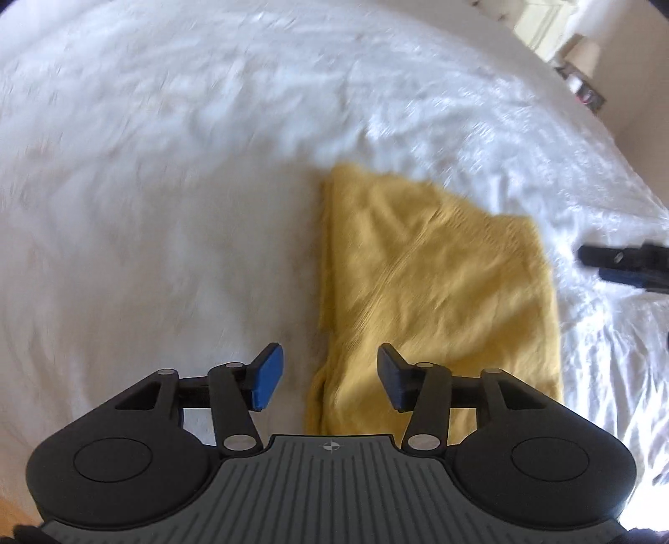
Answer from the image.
Camera distance of the point at (x=397, y=183)? (Unit: centimeters) Leave out the unit. Answer: 25.4
Report the depth value at the point at (x=402, y=17). (Unit: centimeters) Leave out the unit. Answer: 69.2
Depth reading at the point at (x=86, y=372)? (Unit: centimeters) Leave out the unit. Answer: 14.4
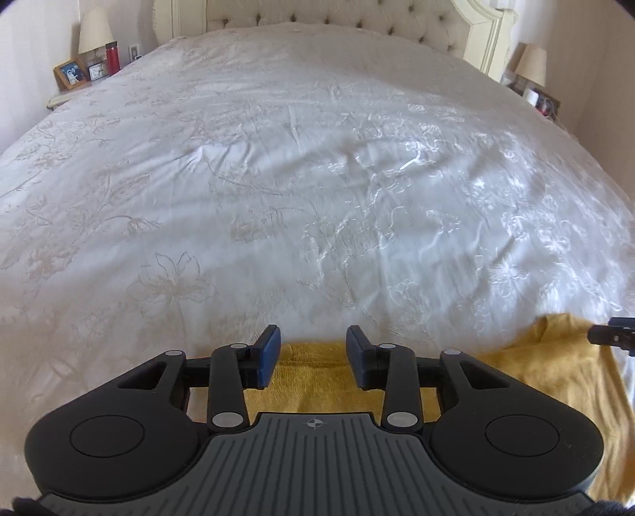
Camera distance of the point at (x=394, y=293)? (Unit: centimeters) Leave out the unit. Answer: 24.4
Report the depth value at the point at (x=145, y=99). (Unit: centimeters) Leave out the unit. Answer: 50.2
Depth reading at the point at (x=354, y=262)? (Unit: centimeters) Leave out the unit. Answer: 25.9
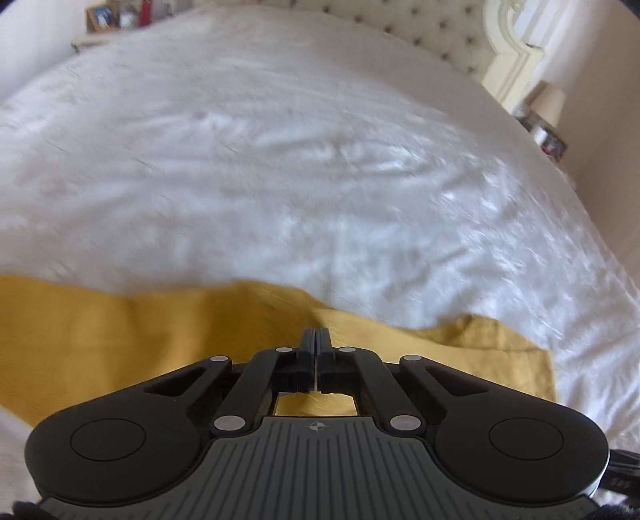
Camera distance of the point at (x=395, y=163)? (Unit: centimeters) Leave out the unit. Answer: 46.5
Report the depth value at the point at (x=488, y=375). (Unit: centimeters) Leave out the unit. Answer: 27.1
Depth reading at the point at (x=338, y=422)? (Unit: centimeters) Leave out the unit. Answer: 6.2
